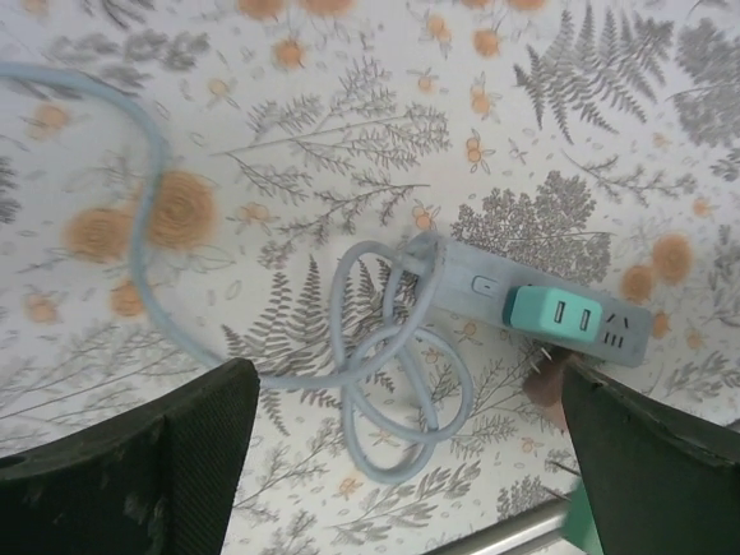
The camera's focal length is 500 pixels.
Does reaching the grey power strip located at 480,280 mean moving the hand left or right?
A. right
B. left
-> A
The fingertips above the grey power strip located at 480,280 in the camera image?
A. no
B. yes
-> A
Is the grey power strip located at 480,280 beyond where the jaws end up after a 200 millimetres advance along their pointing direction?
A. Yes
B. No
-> B
